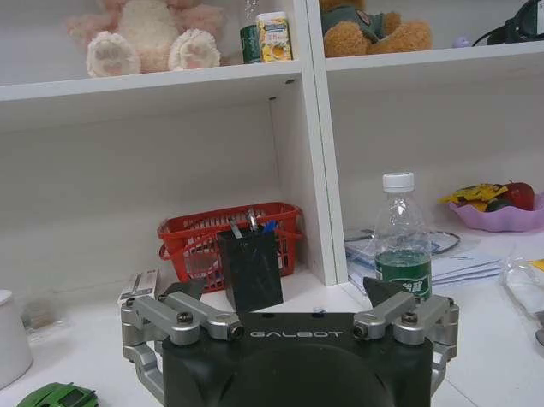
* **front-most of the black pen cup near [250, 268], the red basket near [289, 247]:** black pen cup
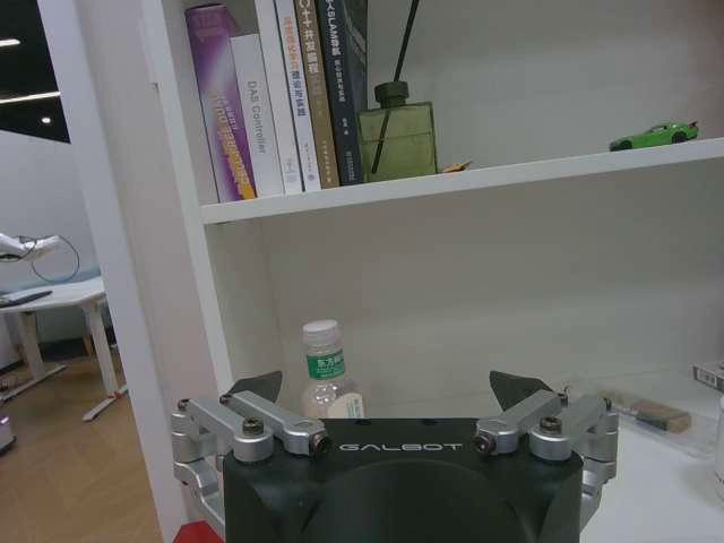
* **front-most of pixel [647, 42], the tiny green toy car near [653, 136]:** tiny green toy car near [653, 136]
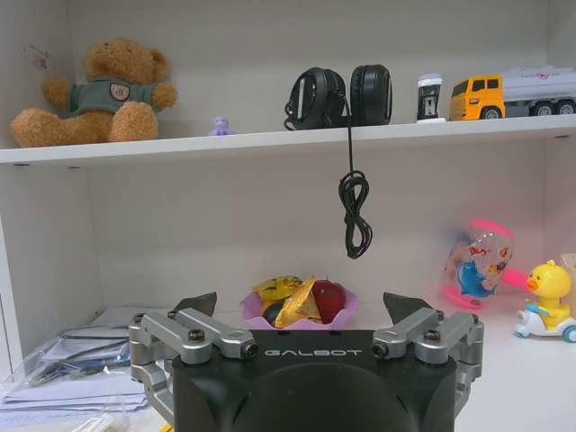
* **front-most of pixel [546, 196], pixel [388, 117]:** pixel [388, 117]
